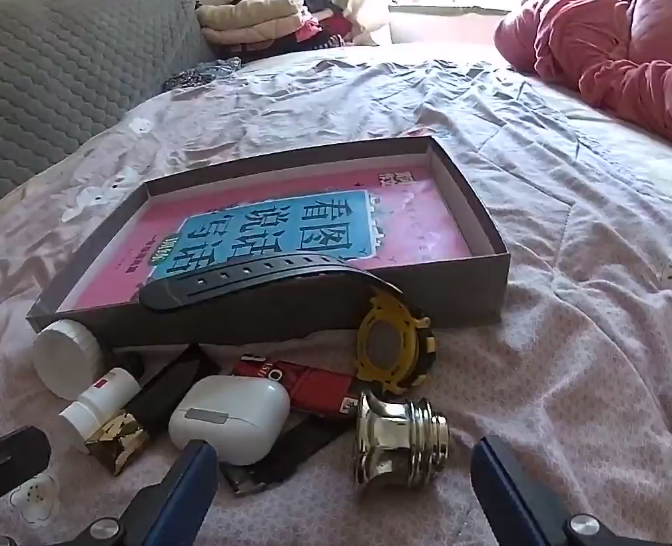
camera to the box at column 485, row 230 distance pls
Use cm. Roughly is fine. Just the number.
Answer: 23
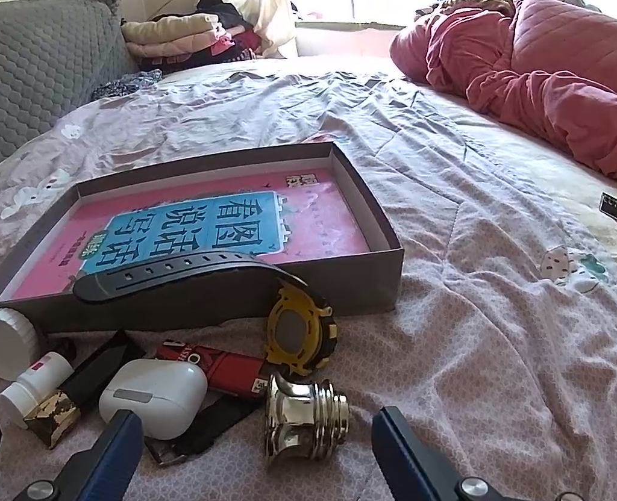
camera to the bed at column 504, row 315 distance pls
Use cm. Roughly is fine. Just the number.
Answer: 21
